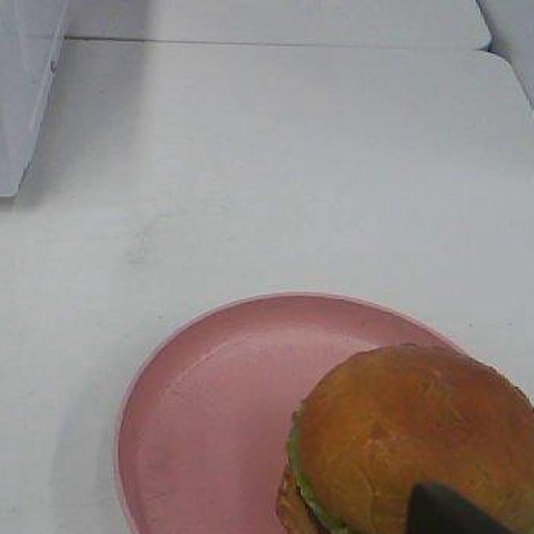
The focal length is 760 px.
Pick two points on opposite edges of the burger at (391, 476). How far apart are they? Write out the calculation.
Physical span ≈ 12.2 cm
Edges: (286, 528), (531, 407)
Apparent span = √((531 - 286)² + (528 - 407)²) = 273 px
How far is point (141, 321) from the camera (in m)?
0.473
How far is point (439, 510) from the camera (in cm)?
10.8
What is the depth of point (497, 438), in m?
0.301
